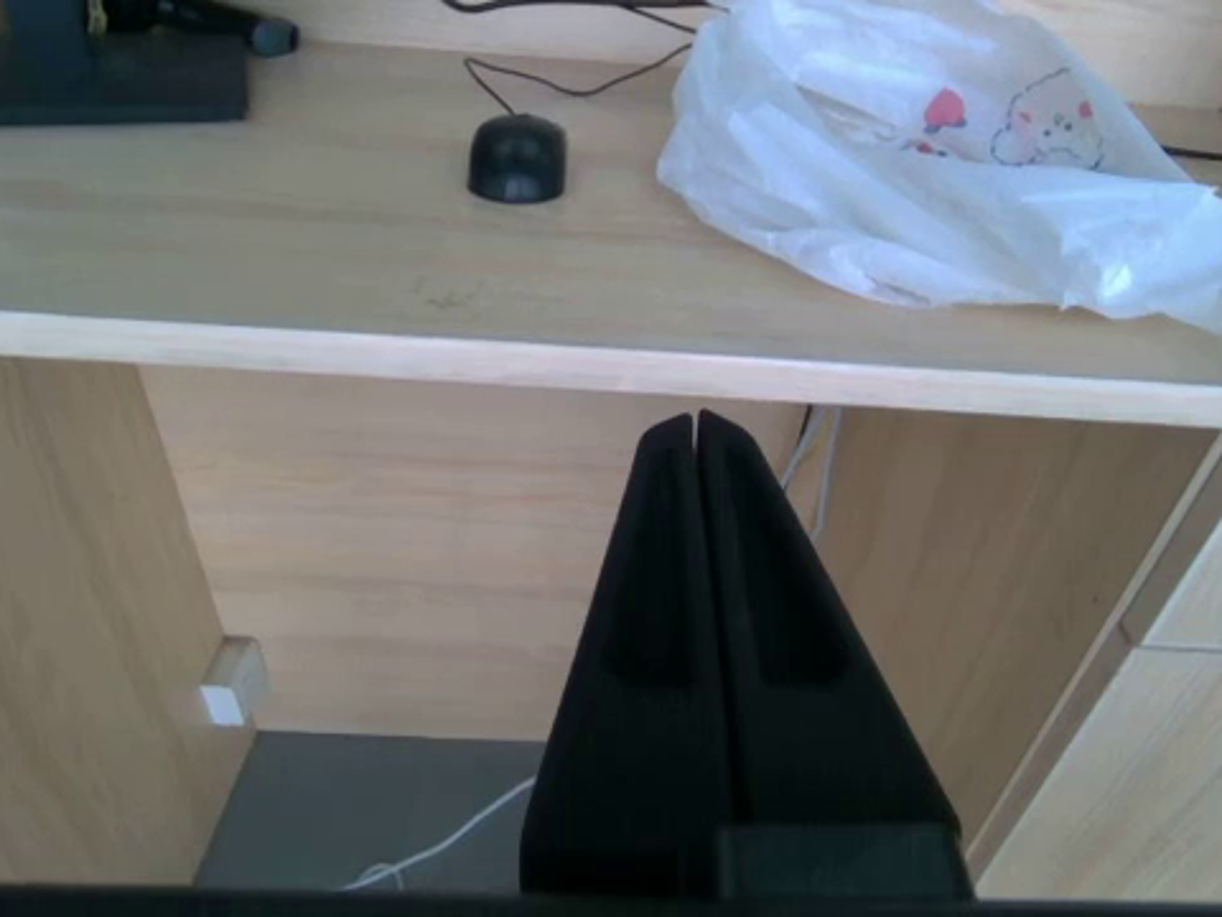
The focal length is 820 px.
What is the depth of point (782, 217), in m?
0.370
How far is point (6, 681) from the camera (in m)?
0.714
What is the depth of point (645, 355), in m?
0.296
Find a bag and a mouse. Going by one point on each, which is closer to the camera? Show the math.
Bag: at (945, 169), depth ≈ 30.1 cm
Mouse: at (520, 143), depth ≈ 42.4 cm
Comparison: 30.1 < 42.4
Closer to the camera: bag
